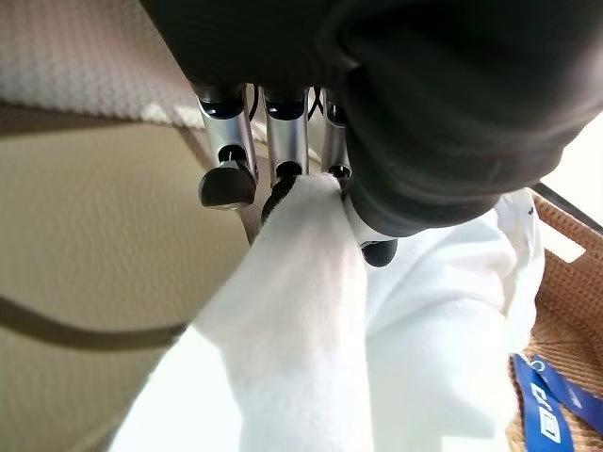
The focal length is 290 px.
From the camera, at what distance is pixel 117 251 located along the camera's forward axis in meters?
0.100

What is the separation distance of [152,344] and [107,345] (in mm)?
11

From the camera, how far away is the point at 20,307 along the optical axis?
7.4 cm

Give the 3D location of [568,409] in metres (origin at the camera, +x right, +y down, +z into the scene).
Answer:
(0.221, 0.141, 0.253)

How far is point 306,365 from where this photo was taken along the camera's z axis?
0.077 meters

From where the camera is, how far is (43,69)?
9.2cm

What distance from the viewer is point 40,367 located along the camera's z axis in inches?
2.78

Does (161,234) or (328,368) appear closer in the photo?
(328,368)

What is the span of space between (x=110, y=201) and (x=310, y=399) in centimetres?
9.4

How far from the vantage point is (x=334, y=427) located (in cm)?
7.3

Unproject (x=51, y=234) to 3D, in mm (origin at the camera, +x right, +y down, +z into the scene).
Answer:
(-77, -3, 87)

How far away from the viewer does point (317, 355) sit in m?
0.080

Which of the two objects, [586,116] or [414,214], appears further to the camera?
[414,214]

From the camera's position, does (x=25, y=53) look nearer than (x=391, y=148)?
No

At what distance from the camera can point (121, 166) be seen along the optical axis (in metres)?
0.112

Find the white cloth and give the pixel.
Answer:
(311, 320)

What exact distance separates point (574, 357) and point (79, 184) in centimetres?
45.8
